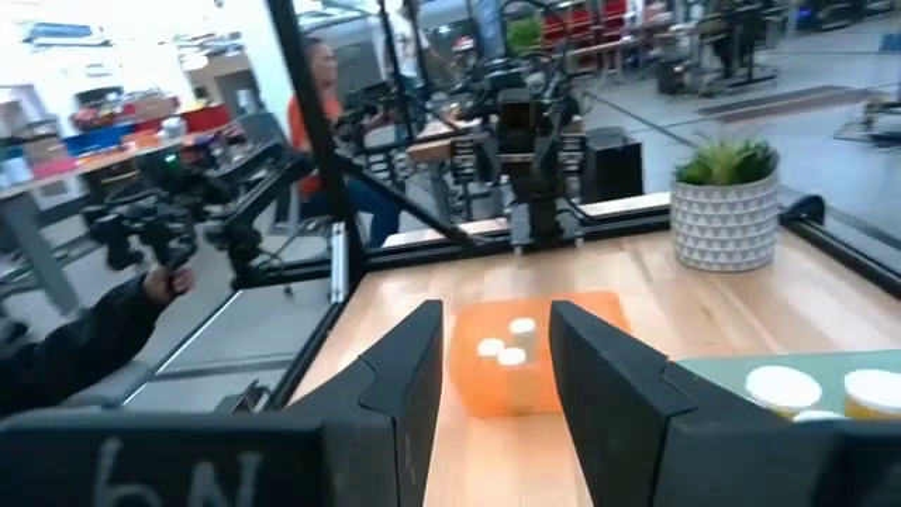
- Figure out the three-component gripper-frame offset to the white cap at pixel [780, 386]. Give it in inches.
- 9.6 inches to the right, 6.3 inches down, 7.6 inches forward
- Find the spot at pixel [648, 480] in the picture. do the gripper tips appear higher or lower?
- higher
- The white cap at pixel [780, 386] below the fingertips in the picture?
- yes
